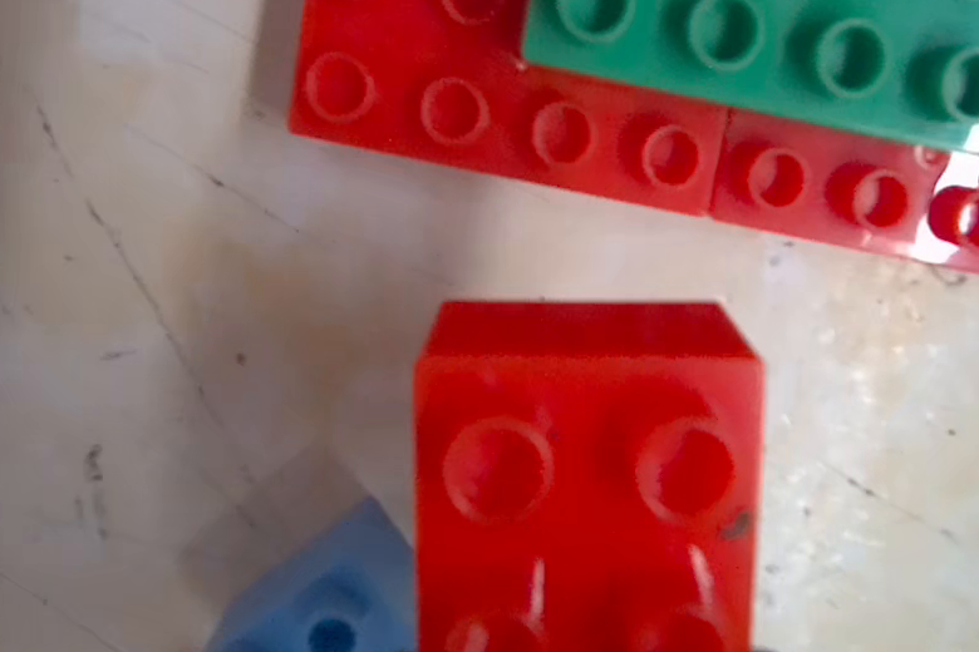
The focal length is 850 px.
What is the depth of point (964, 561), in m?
0.16
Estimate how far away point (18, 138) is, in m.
0.14
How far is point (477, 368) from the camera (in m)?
0.07
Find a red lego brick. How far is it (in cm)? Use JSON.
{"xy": [585, 413], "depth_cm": 7.2}
